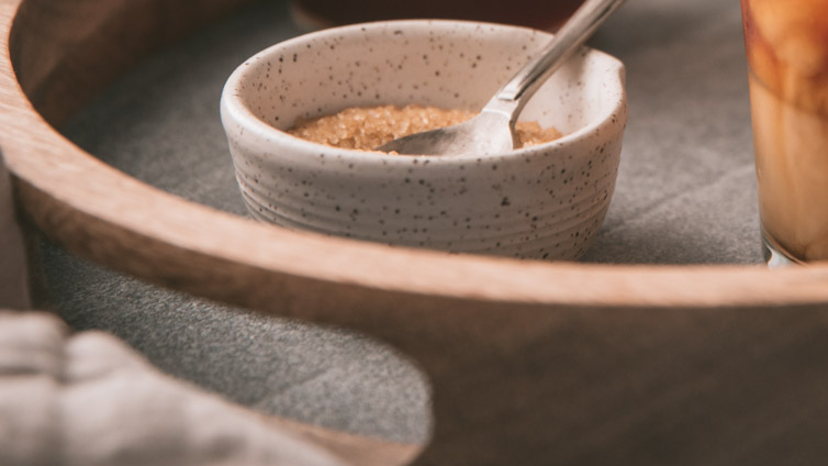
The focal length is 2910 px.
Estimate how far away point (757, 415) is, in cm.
48.1
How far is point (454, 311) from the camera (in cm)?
47.9
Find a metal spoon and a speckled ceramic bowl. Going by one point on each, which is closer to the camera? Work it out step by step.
Metal spoon: pixel (580, 24), depth ≈ 60.8 cm
Speckled ceramic bowl: pixel (425, 187), depth ≈ 54.3 cm
Compare the depths: 54.3 < 60.8
Answer: speckled ceramic bowl
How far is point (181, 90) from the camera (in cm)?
67.1
